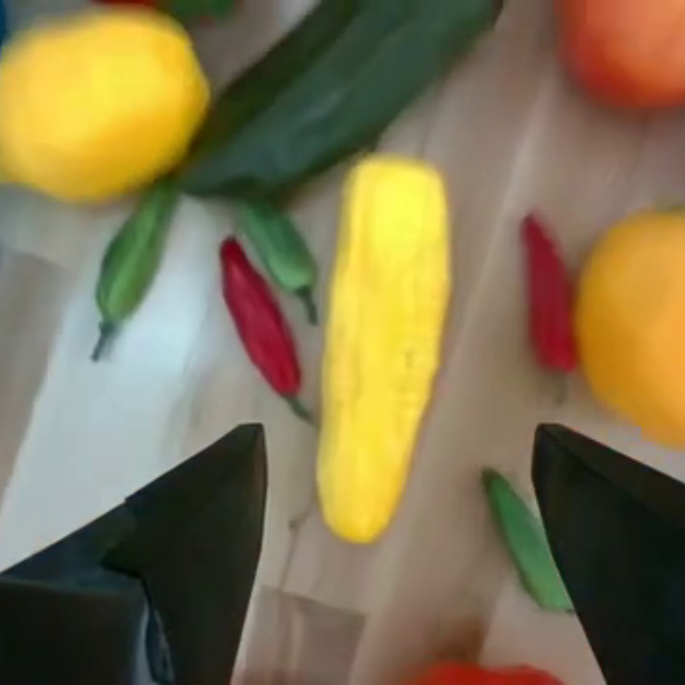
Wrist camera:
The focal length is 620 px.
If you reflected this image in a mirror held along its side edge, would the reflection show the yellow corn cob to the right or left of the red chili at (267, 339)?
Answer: Left
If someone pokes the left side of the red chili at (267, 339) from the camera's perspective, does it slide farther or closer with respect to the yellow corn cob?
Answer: Closer
